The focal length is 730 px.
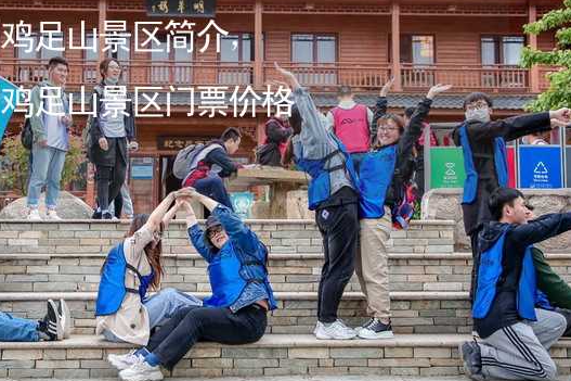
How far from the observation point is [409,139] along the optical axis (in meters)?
5.07

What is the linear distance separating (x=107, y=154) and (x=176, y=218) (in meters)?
0.98

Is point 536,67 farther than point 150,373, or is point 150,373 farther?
point 536,67

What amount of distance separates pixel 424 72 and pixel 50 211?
1522 cm

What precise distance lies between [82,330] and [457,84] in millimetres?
17536

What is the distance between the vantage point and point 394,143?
5273mm

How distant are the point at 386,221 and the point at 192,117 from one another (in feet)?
47.6

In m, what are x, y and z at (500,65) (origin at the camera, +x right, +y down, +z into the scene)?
(5.87, -3.43, 20.48)

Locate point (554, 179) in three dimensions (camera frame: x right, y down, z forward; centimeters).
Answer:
(343, -14, 962)

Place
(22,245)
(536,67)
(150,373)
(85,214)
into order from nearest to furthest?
(150,373) < (22,245) < (85,214) < (536,67)

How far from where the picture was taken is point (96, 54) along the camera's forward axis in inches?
793

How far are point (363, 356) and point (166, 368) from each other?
1.27m

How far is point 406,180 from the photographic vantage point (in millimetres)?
5427

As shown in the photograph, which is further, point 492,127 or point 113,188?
point 113,188

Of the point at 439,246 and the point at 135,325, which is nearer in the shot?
the point at 135,325

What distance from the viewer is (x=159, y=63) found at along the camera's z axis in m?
19.2

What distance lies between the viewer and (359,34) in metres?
21.9

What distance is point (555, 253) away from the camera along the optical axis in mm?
7100

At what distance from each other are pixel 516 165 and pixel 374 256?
508 centimetres

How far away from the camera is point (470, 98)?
523cm

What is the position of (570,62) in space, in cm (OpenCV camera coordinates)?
(435, -196, 1148)

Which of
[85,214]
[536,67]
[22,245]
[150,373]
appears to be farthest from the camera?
[536,67]

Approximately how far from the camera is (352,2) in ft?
67.9
